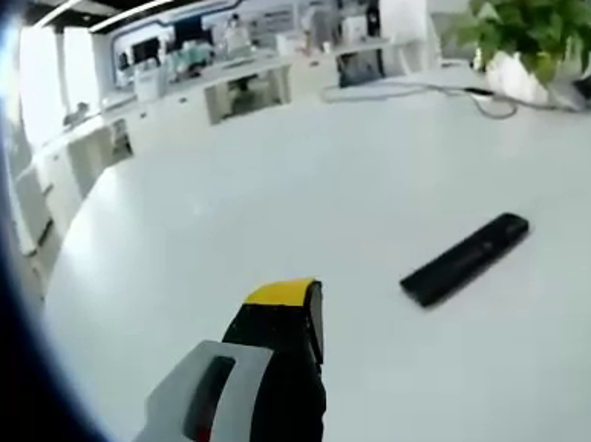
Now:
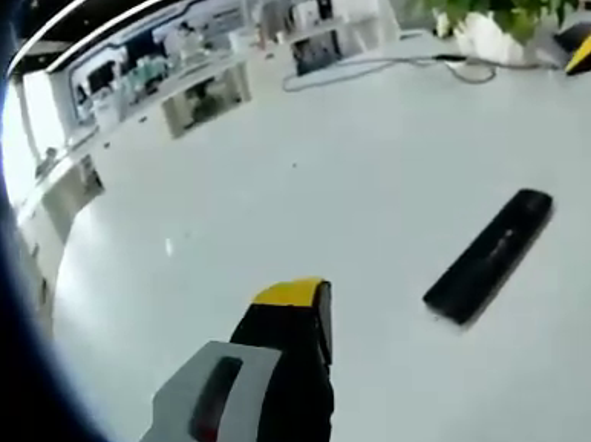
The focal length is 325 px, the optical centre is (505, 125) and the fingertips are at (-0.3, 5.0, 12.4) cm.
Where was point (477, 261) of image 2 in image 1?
[450, 262]
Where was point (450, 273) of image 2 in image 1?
[427, 267]
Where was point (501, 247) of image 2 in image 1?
[476, 255]
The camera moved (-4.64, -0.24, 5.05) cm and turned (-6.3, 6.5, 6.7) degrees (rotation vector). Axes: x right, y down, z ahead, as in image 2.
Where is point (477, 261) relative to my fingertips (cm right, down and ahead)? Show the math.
In image 1: (450, 262)
Lens distortion: small
With the camera's turn undone = (450, 262) rotated by (6.3, -6.5, -6.7) degrees = (428, 232)
Parallax in x = 428 − 477 = -49 px
Pixels from centre = 428 − 505 = -77 px
Depth = (focal length × move right − pixels from centre × move ahead) / parallax = (325 × (-4.64) − (-77) × 5.05) / (-49) = (-1508 − (-388.85)) / (-49) = -1119.15 / (-49) = 22.8 cm
Right of the camera ≈ -2.1 cm
Down from the camera ≈ 10.2 cm
From the fingertips = (right, down, depth) − fingertips = (-2.1, 10.2, 22.8) − (-0.3, 5.0, 12.4) = (-1.8, 5.2, 10.4) cm
Between the fingers? no
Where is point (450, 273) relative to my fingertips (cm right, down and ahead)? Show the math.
In image 1: (427, 267)
Lens distortion: significant, but it mostly cancels in the depth
With the camera's turn undone = (427, 267) rotated by (6.3, -6.5, -6.7) degrees = (406, 240)
Parallax in x = 406 − 450 = -44 px
Pixels from centre = 406 − 505 = -99 px
Depth = (focal length × move right − pixels from centre × move ahead) / parallax = (325 × (-4.64) − (-99) × 5.05) / (-44) = (-1508 − (-499.95)) / (-44) = -1008.05 / (-44) = 22.9 cm
Right of the camera ≈ -4.2 cm
Down from the camera ≈ 11.3 cm
From the fingertips = (right, down, depth) − fingertips = (-4.2, 11.3, 22.9) − (-0.3, 5.0, 12.4) = (-3.9, 6.3, 10.5) cm
Between the fingers? no
